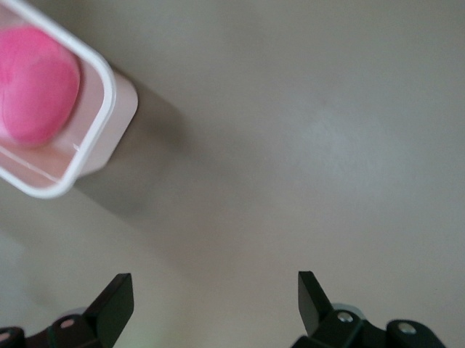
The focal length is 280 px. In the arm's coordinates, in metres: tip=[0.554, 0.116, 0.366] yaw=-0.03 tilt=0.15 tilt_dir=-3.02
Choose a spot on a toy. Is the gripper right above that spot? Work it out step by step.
Toy: pixel (39, 70)
Going straight down, the gripper lands at: (255, 180)
Error right in the picture ≈ -0.317 m
Error up in the picture ≈ 0.185 m
Picture right, in the arm's axes = (cos(yaw), sin(yaw)) = (cos(-0.03), sin(-0.03)) = (1.000, -0.030)
Picture up, in the arm's axes = (-sin(yaw), cos(yaw)) = (0.030, 1.000)
Move = error right × picture right + error up × picture up = -0.317 × (1.000, -0.030) + 0.185 × (0.030, 1.000) = (-0.311, 0.195) m
Goal = tip + move = (0.554, 0.116) + (-0.311, 0.195) = (0.243, 0.311) m
Distance to move = √((-0.311)² + 0.195²) = 0.367 m
Lined up (within 0.02 m)? 0.367 ≥ 0.02, so no
